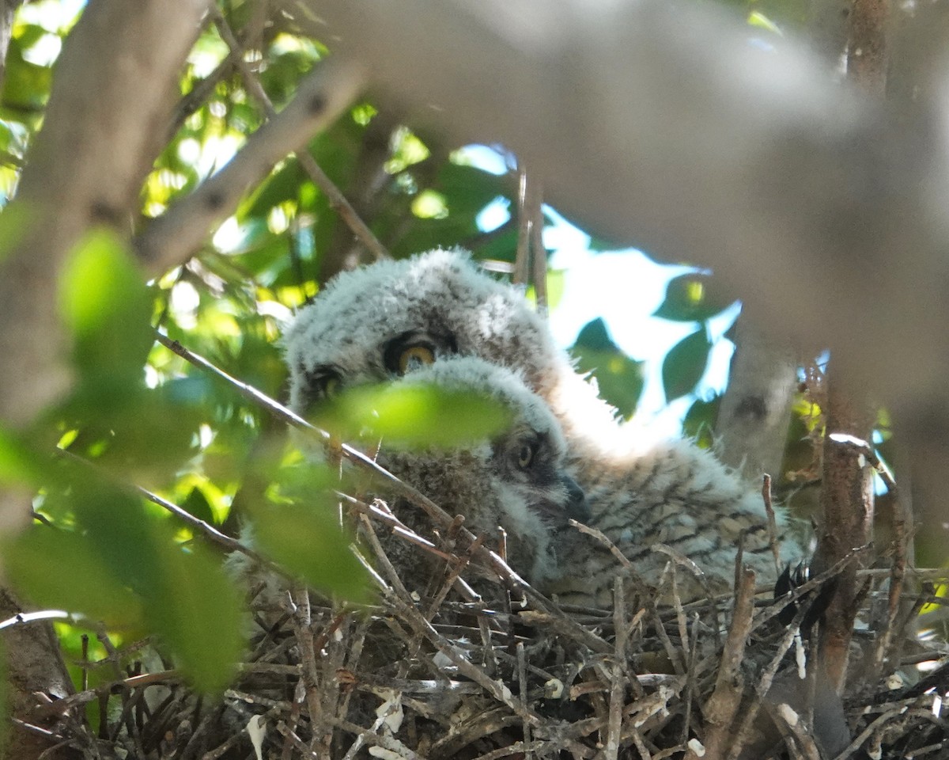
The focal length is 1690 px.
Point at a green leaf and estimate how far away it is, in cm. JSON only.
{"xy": [414, 415], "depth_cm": 52.0}
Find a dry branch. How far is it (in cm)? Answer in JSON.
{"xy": [250, 165], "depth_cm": 88.3}
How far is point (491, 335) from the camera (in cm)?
118.0
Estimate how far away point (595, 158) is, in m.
0.483
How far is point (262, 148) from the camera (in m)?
0.889
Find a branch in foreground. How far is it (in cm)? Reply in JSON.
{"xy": [391, 480], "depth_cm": 69.8}
